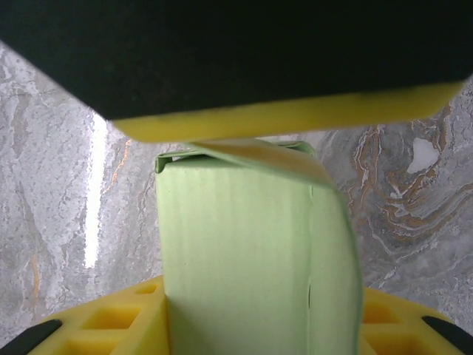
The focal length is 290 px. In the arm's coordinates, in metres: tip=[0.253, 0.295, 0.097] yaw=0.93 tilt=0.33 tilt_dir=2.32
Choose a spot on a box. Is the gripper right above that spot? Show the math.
Box: pixel (244, 274)
Where the gripper would land: (240, 287)
Gap right in the image ≈ -0.001 m
Gap up in the image ≈ 0.016 m
Image right, in the arm's axes = (cos(yaw), sin(yaw)) = (cos(0.93), sin(0.93)) = (0.598, 0.802)
Image up, in the arm's axes = (-sin(yaw), cos(yaw)) = (-0.802, 0.598)
Move = gap right × image right + gap up × image up = -0.001 × (0.598, 0.802) + 0.016 × (-0.802, 0.598) = (-0.013, 0.009) m
Target = tip + move = (0.253, 0.295) + (-0.013, 0.009) = (0.240, 0.304) m
Distance to move = √((-0.013)² + 0.009²) = 0.016 m
Lined up (within 0.02 m)? 0.016 < 0.02, so yes
